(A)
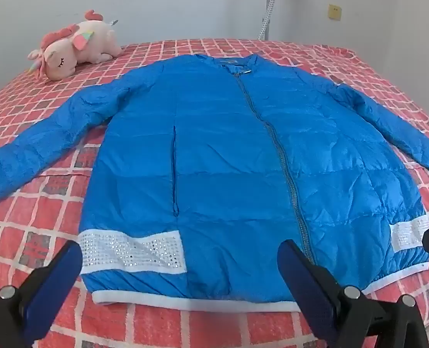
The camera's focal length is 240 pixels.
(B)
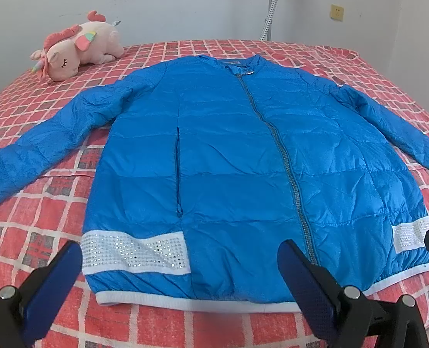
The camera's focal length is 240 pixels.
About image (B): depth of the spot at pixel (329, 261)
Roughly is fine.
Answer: 8 inches.
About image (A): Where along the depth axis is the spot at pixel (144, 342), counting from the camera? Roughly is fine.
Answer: 6 inches.
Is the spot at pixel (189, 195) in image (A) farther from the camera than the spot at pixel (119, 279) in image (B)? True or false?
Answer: True.
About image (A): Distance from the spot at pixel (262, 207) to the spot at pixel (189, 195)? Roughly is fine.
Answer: 3 inches.
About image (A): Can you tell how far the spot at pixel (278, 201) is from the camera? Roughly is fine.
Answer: 9 inches.
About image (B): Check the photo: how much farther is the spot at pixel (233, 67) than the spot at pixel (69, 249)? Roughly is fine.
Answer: 17 inches.
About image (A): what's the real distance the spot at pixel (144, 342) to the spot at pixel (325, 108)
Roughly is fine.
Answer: 17 inches.
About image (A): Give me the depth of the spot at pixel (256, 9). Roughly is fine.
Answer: 41 inches.
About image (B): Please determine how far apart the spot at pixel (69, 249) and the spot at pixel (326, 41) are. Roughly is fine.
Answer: 61 inches.
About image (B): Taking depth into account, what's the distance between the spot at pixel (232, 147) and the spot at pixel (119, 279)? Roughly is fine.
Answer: 8 inches.
